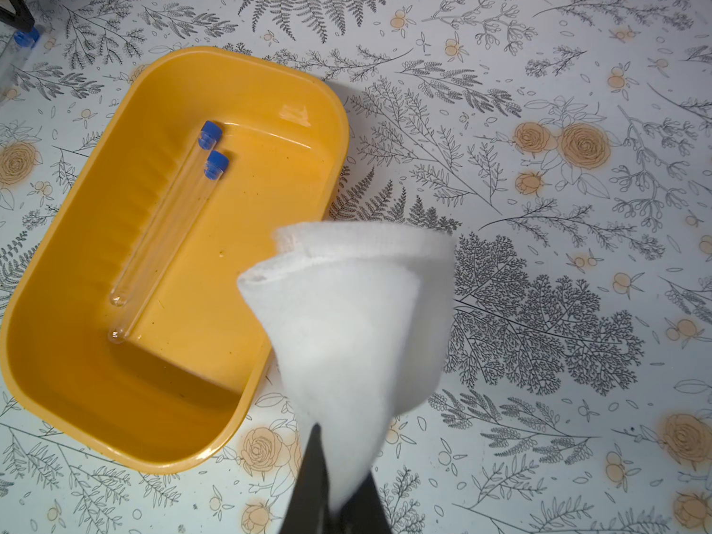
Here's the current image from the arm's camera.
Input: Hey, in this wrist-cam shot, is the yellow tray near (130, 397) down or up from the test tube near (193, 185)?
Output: down
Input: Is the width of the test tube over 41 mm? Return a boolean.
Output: false
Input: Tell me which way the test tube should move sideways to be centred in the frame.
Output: right
